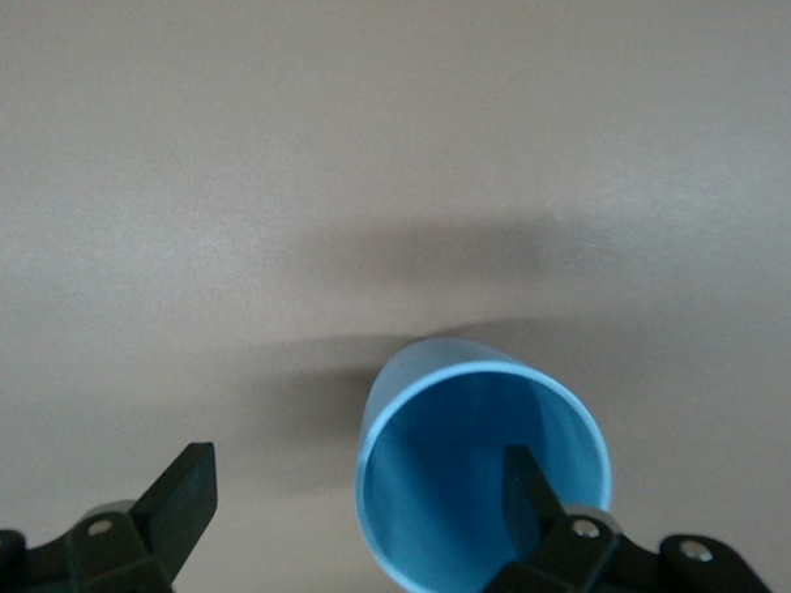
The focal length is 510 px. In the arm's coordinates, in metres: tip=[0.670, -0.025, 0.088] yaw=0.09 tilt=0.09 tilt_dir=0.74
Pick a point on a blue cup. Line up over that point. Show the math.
Blue cup: pixel (452, 400)
Where the gripper would land: (358, 476)
Gap right in the picture ≈ 0.046 m
Gap up in the picture ≈ 0.003 m
Picture right, in the arm's axes = (cos(yaw), sin(yaw)) = (cos(0.09), sin(0.09)) = (0.996, 0.090)
Picture up, in the arm's axes = (-sin(yaw), cos(yaw)) = (-0.090, 0.996)
Move = gap right × picture right + gap up × picture up = 0.046 × (0.996, 0.090) + 0.003 × (-0.090, 0.996) = (0.046, 0.007) m
Target = tip + move = (0.670, -0.025) + (0.046, 0.007) = (0.716, -0.018) m
Length of the move = √(0.046² + 0.007²) = 0.047 m
Already lined up (within 0.02 m)? 0.047 ≥ 0.02, so no
